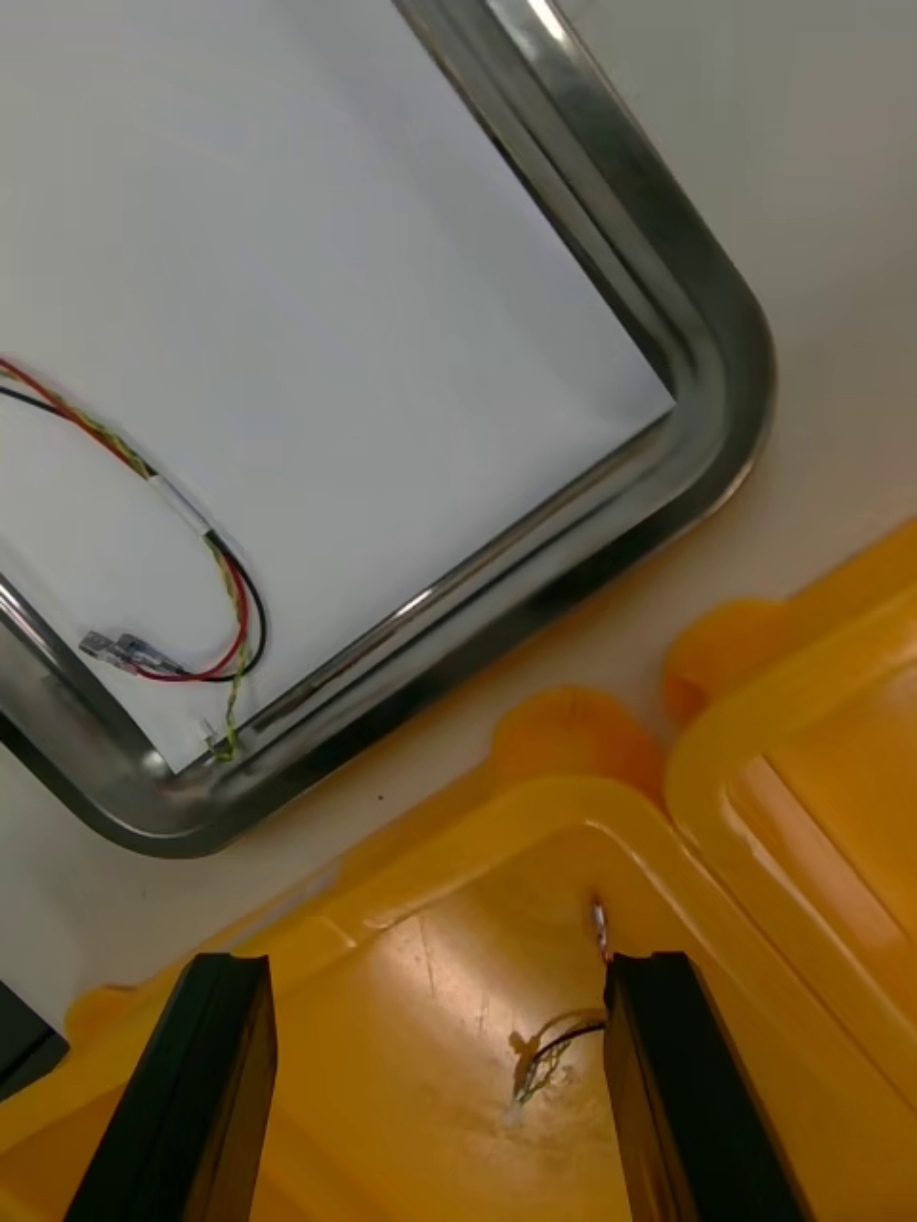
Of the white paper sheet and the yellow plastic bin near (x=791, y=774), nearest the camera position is the white paper sheet.
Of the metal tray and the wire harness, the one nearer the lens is the metal tray.
